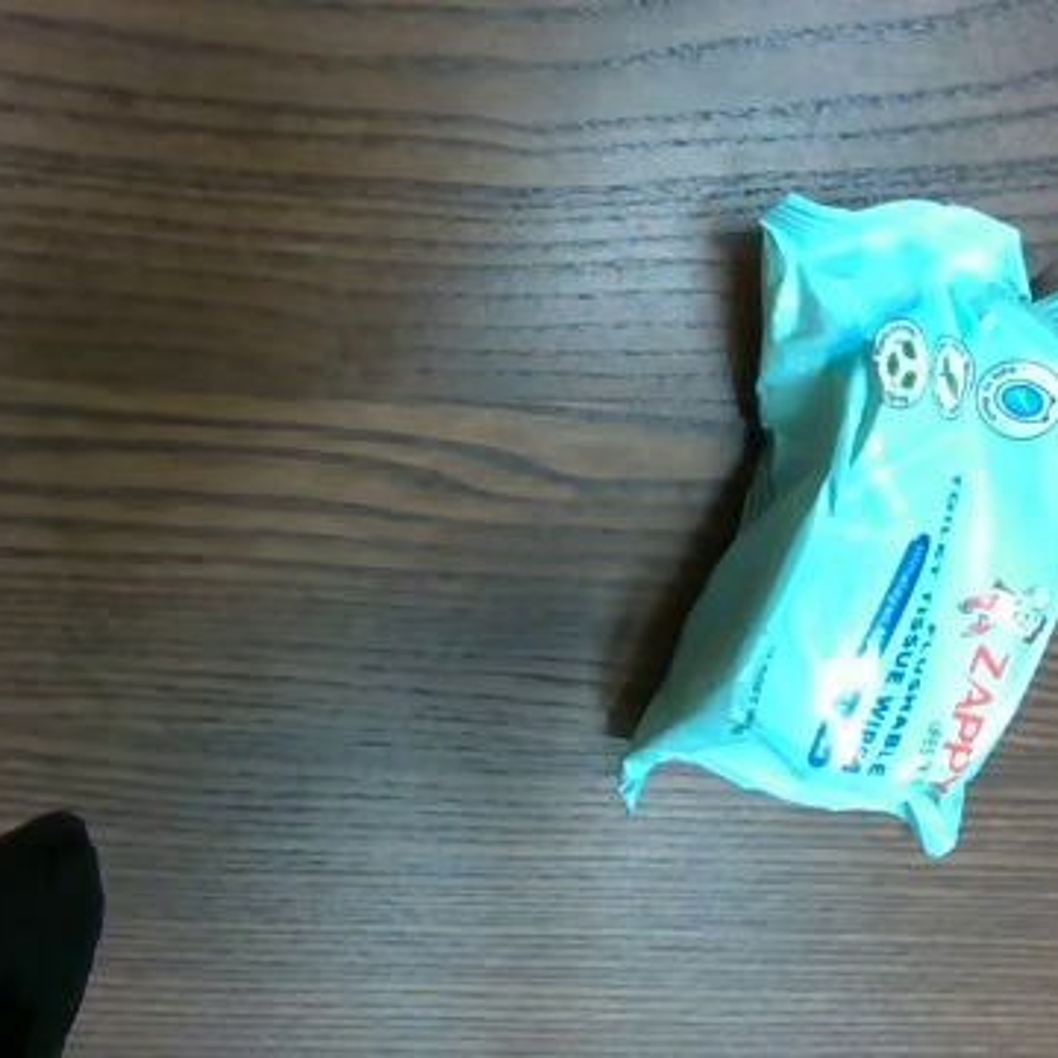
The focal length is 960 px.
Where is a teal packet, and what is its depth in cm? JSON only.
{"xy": [953, 395], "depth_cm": 15.9}
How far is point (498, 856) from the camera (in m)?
0.22
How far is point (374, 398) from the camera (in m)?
0.18
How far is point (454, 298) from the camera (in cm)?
17.9
